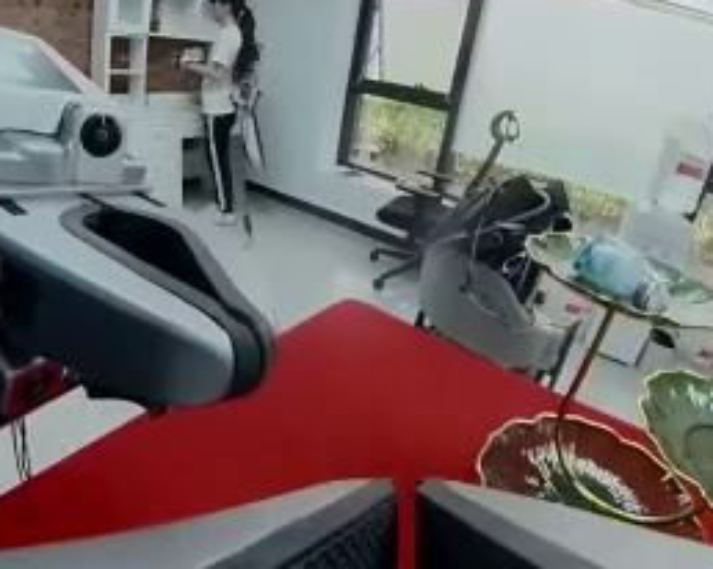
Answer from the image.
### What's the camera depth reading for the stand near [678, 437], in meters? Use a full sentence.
The distance from the camera to the stand near [678, 437] comes out to 0.26 m.

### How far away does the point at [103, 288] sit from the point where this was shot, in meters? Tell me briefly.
The depth of the point at [103, 288] is 0.10 m.

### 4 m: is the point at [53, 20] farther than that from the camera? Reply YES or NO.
NO

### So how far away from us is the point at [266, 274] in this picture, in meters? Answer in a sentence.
From the viewpoint of this photo, the point at [266, 274] is 2.53 m away.

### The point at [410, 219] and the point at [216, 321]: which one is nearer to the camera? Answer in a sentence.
Comparing the point at [410, 219] and the point at [216, 321], the smaller distance from the camera belongs to the point at [216, 321].

